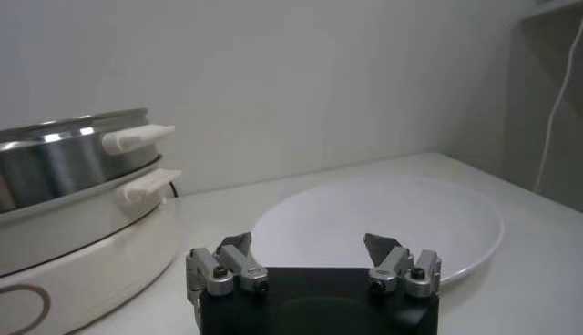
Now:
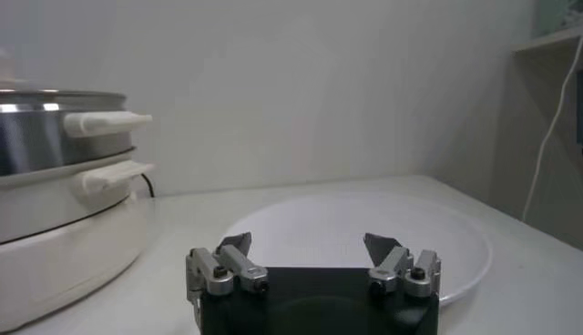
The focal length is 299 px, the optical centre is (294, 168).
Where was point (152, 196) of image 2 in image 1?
[176, 196]
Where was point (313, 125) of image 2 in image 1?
[322, 114]
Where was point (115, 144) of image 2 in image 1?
[145, 155]
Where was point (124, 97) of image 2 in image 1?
[146, 110]
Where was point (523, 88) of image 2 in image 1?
[530, 57]
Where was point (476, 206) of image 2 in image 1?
[488, 181]
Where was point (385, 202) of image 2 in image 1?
[399, 185]
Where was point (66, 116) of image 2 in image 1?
[103, 137]
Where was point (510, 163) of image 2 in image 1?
[521, 133]
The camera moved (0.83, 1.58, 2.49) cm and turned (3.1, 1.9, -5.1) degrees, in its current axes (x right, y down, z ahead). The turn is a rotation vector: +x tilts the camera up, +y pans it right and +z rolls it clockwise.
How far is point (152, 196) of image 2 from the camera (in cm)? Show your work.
Same point in image 1: (176, 196)
Lens distortion: small
Corrected for the turn = (176, 196) rotated by (-3.1, -1.9, 5.1) degrees = (161, 202)
Parallax in x = 161 - 152 = 9 px, too small to triangulate
Depth ≈ 72.2 cm
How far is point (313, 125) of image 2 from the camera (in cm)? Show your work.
Same point in image 1: (322, 114)
Lens distortion: small
Corrected for the turn = (322, 114) rotated by (-3.1, -1.9, 5.1) degrees = (316, 133)
Parallax in y = 133 - 125 = 8 px, too small to triangulate
Depth ≈ 70.2 cm
